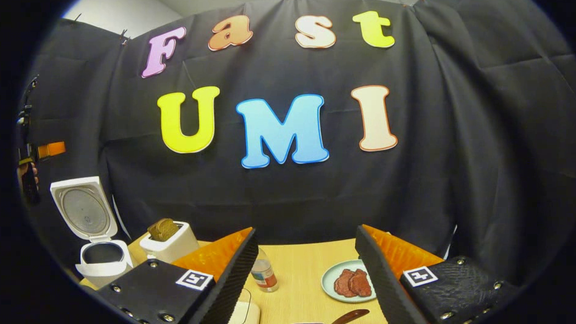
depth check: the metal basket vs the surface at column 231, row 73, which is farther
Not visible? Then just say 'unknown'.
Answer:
unknown
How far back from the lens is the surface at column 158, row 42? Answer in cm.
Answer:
68.6
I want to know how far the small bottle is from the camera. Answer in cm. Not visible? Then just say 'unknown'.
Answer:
43.3
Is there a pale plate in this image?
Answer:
Yes.
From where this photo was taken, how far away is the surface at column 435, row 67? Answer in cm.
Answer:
63.1
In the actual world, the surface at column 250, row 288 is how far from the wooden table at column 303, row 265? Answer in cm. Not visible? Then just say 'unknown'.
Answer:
20.2
